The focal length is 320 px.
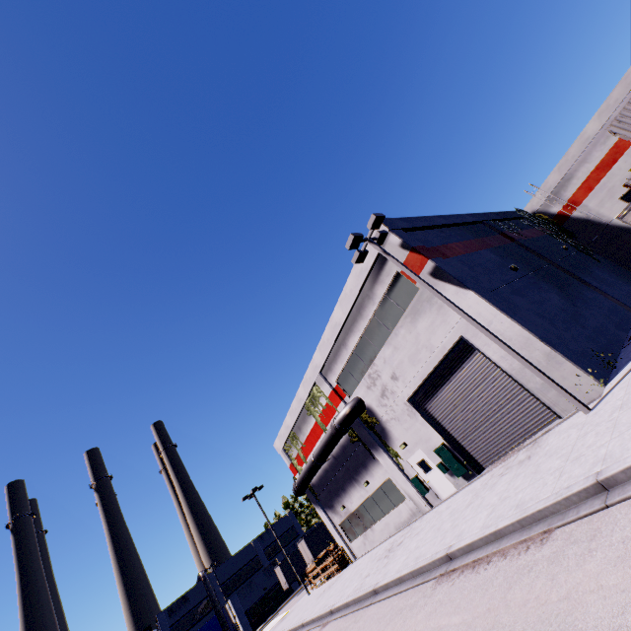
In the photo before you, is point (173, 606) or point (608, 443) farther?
point (173, 606)

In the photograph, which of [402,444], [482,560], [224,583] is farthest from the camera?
[224,583]

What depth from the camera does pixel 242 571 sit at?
5297 centimetres

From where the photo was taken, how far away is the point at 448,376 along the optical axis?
15047mm

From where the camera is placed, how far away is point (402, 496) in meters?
18.9

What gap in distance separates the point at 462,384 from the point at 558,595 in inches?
415

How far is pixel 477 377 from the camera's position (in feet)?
45.9

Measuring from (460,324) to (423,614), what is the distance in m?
9.85

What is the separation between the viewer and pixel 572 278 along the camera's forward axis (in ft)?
62.0

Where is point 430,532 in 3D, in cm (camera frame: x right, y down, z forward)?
(449, 850, 1234)

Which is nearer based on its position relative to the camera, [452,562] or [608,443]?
[608,443]

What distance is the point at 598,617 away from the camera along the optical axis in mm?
3791

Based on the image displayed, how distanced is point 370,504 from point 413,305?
14760 mm

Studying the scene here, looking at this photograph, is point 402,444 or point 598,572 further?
point 402,444

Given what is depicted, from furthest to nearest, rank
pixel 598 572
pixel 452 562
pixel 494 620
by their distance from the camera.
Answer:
pixel 452 562 → pixel 494 620 → pixel 598 572

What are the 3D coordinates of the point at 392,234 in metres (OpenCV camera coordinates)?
(3.66, -3.85, 14.91)

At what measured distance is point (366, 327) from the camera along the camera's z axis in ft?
58.8

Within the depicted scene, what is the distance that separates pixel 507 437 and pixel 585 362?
454cm

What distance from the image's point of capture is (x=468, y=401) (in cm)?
1456

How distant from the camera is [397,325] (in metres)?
16.2

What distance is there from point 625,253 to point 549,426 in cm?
2233

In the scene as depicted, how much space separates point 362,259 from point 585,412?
31.8 feet

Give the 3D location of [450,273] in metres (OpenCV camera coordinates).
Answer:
(5.70, -1.78, 13.37)
